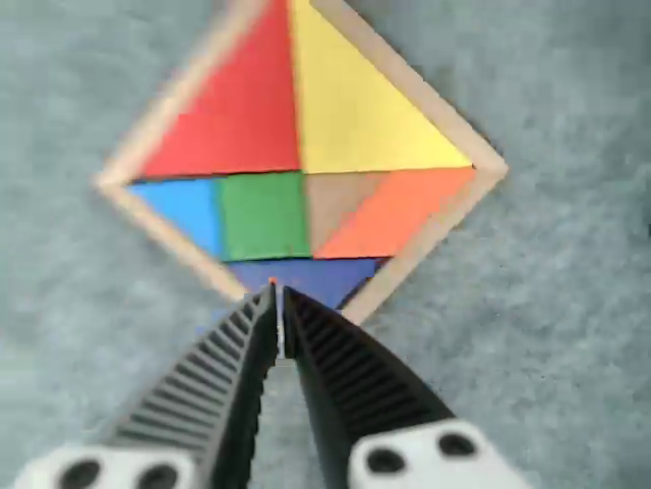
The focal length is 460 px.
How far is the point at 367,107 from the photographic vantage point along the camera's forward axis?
6.91 inches

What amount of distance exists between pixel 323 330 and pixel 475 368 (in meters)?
0.127

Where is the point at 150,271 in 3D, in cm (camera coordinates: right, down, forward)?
(-7.0, 1.3, 19.6)

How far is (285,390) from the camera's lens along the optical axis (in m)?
0.211

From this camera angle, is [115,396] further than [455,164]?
Yes

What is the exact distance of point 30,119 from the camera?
0.592 feet

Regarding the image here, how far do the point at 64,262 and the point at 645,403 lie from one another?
0.266 meters

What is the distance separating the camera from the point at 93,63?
174 mm

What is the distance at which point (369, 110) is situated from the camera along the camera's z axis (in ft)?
0.576

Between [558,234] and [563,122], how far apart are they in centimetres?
4.5

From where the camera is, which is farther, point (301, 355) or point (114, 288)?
point (114, 288)

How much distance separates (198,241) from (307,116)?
0.066 meters

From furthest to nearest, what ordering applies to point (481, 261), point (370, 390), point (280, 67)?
point (481, 261)
point (280, 67)
point (370, 390)

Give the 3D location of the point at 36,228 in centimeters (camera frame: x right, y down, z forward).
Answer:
(-11.6, -0.5, 19.2)

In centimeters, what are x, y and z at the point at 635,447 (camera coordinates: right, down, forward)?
(15.2, 9.9, 21.8)

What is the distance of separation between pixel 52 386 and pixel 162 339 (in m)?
0.059

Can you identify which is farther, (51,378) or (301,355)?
(51,378)

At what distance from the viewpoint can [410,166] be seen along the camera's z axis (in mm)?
181

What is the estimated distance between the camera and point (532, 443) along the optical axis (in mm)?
217

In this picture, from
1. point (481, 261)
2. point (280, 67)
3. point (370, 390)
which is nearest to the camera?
point (370, 390)

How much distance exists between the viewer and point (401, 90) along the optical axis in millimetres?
174

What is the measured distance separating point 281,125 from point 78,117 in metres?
0.079

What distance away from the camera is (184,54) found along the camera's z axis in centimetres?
17.2
